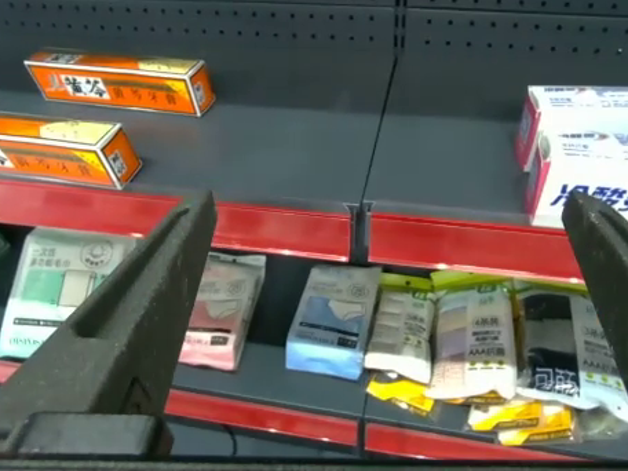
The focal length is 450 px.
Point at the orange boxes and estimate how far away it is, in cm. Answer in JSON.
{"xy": [117, 81], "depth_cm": 45.6}
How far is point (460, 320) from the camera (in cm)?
70.0
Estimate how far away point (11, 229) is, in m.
0.913
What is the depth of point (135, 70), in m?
0.444
